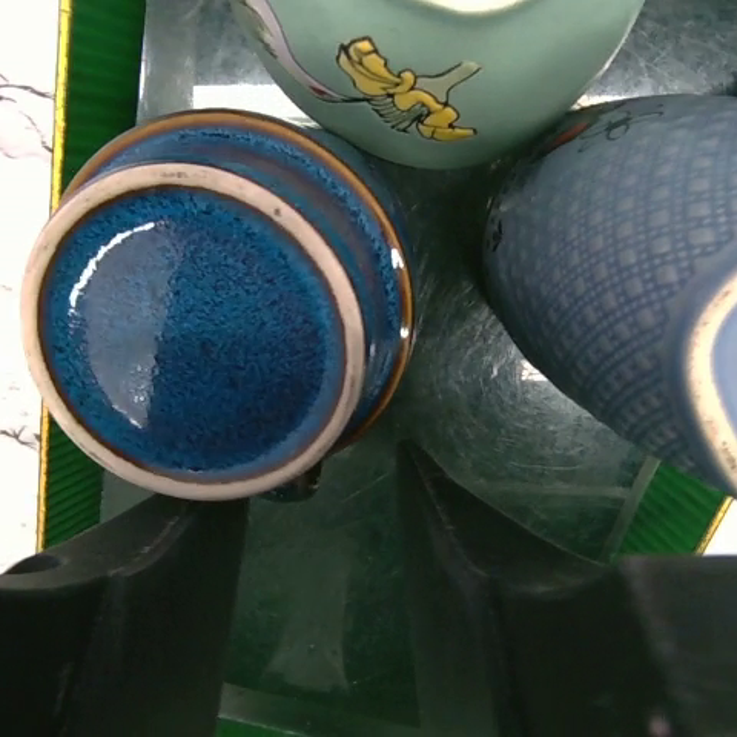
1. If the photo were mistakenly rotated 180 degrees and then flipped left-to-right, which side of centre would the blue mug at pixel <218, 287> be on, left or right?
Left.
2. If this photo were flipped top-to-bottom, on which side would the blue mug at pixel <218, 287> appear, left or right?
Left.
